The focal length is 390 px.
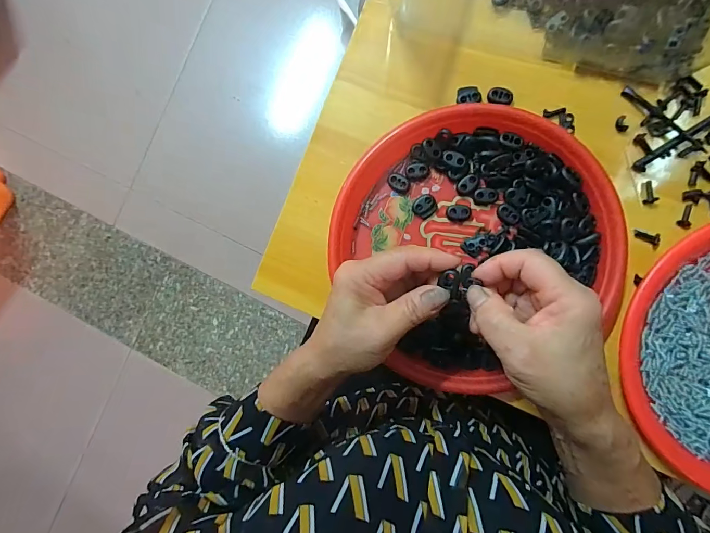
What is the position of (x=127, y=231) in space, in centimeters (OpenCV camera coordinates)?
(-56.5, -8.6, 96.8)

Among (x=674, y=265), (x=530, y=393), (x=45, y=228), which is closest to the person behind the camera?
(x=530, y=393)

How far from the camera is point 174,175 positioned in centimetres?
94.9

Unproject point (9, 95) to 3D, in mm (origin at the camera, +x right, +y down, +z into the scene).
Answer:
(-903, -447, 1019)

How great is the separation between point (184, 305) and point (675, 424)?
91.7 cm

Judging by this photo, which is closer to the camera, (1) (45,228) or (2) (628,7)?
(2) (628,7)

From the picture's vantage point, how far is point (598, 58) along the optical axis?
0.32 m

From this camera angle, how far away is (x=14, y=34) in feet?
3.32

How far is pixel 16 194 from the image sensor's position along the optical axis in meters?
1.01

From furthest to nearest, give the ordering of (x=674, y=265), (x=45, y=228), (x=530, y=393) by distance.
1. (x=45, y=228)
2. (x=674, y=265)
3. (x=530, y=393)

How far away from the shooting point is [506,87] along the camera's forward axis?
346 millimetres

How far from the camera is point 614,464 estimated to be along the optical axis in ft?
0.79

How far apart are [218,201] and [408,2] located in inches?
29.46

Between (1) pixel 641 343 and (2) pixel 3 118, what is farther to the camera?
(2) pixel 3 118

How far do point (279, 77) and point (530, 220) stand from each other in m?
0.82

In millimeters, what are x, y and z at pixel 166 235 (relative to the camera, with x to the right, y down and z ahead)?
(-461, -77, 954)

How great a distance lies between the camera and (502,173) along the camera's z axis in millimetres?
331

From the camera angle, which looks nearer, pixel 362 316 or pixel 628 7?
pixel 362 316

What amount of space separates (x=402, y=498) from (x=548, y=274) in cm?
16.5

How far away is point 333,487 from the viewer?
234mm

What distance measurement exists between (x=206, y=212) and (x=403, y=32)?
0.75 m

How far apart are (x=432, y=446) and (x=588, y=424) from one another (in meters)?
0.10

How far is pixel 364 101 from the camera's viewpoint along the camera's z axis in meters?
0.36
